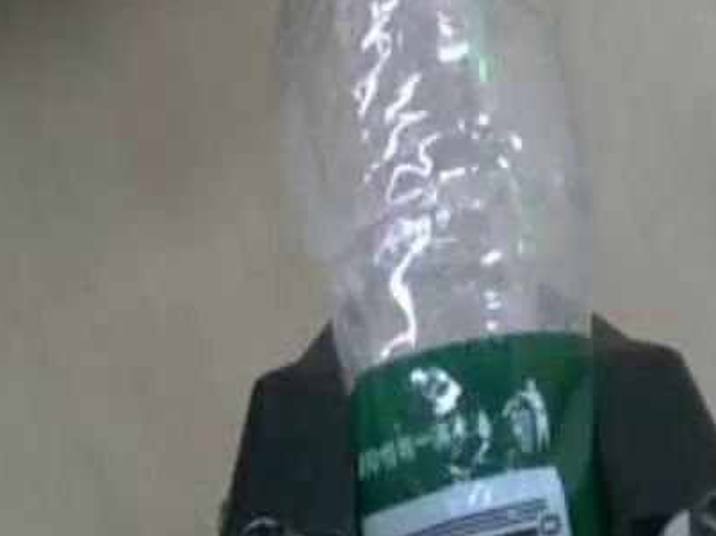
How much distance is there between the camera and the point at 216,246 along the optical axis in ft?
1.183

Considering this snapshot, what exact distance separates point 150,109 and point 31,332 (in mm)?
96

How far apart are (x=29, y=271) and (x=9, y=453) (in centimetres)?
5.9

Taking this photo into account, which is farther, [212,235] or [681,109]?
[681,109]

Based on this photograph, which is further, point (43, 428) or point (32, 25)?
point (32, 25)

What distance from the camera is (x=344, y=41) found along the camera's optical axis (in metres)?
0.129

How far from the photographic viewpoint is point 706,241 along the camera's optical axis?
0.398 m

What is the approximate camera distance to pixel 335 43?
5.11 inches

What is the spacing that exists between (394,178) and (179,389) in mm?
227

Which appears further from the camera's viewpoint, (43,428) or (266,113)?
(266,113)

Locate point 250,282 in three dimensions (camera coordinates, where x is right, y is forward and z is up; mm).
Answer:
(-43, 355, -4)

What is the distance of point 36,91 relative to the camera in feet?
1.263

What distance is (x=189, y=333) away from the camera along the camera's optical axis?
1.118 feet

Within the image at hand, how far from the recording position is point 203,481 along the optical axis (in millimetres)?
315

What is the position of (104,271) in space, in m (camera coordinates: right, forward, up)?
(-0.099, 0.348, -0.001)

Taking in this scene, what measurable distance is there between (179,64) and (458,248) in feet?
1.031

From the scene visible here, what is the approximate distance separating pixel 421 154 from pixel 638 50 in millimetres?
369

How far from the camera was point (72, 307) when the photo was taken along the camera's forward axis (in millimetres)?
339

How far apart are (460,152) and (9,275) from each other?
0.269 metres

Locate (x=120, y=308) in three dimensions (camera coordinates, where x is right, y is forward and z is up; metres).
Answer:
(-0.091, 0.342, -0.012)

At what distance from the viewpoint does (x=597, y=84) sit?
0.436m
